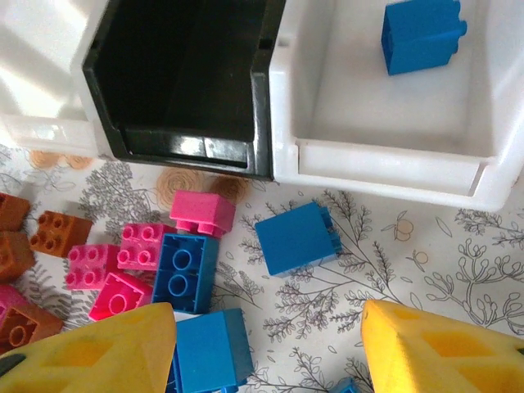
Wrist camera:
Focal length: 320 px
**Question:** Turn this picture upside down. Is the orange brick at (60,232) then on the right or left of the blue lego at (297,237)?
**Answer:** right

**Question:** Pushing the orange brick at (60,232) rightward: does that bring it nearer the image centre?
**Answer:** yes

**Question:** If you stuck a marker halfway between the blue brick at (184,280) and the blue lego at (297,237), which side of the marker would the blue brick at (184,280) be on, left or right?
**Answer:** left

